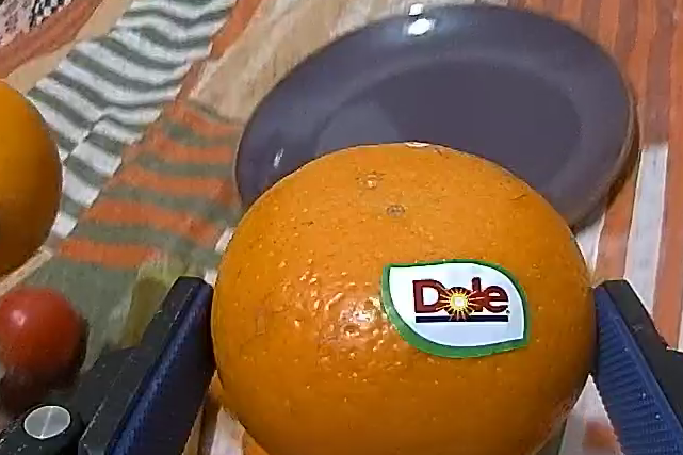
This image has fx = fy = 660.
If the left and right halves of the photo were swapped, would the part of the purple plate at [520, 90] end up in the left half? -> yes
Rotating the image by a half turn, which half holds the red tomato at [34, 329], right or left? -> right
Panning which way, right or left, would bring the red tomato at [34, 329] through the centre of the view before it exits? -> left
